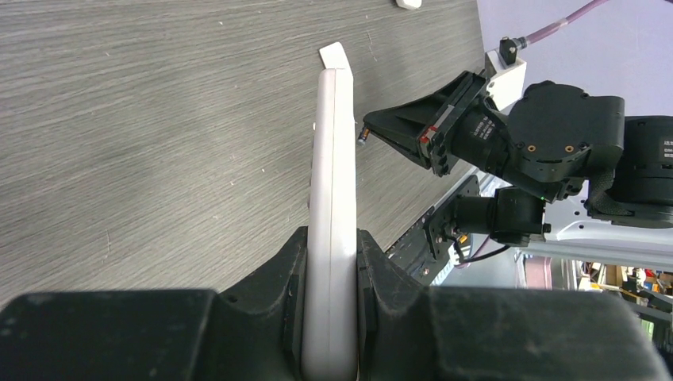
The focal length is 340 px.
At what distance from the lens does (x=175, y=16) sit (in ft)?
0.87

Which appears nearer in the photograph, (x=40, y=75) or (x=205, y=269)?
(x=40, y=75)

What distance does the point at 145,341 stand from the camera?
3.1cm

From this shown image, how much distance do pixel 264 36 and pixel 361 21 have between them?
0.508 ft

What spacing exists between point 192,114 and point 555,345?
29.0 centimetres

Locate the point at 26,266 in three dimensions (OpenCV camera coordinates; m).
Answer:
(-0.187, 0.045, 0.204)

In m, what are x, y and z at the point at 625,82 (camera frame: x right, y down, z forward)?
(0.517, -0.194, 0.606)

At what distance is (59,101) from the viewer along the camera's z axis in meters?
0.21

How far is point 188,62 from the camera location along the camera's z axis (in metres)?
0.27

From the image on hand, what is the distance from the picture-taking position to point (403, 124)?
14.44 inches

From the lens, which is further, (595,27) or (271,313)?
(595,27)

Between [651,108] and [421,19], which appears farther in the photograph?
[651,108]

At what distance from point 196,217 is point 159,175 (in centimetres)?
4.4

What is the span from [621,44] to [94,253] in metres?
0.80

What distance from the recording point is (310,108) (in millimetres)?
365

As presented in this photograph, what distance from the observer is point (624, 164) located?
0.27m

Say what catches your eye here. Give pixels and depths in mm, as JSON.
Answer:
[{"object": "remote", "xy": [333, 182], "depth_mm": 123}]

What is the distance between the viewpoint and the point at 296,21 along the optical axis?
0.35m
